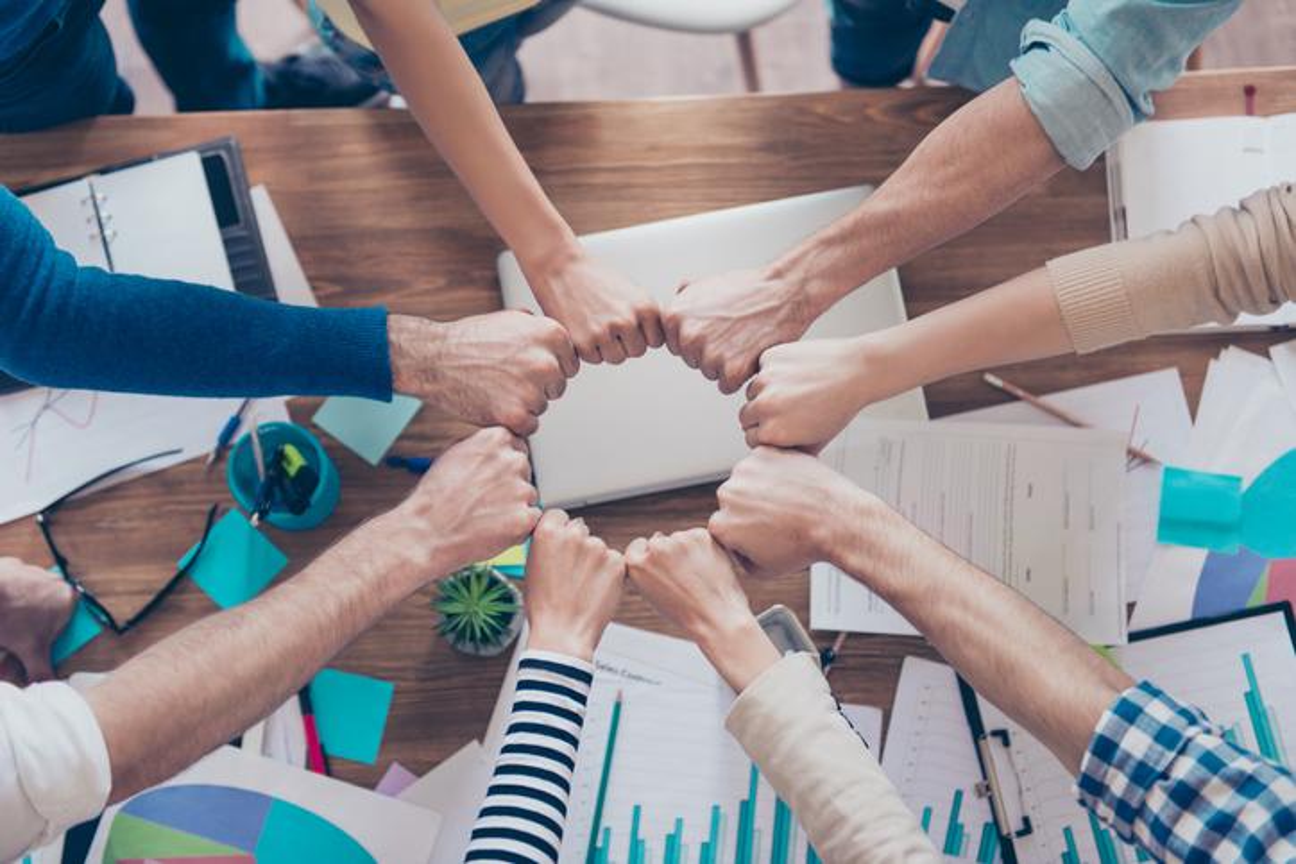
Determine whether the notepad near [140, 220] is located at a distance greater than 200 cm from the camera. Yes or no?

No

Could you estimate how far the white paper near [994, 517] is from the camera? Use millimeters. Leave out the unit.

1350

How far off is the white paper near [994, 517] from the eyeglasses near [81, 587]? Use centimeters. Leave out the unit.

79.7

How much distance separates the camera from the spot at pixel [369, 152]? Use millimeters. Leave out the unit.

1432

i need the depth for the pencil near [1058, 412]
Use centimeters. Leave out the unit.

136.9

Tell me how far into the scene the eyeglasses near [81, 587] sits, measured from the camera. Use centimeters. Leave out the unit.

135.6

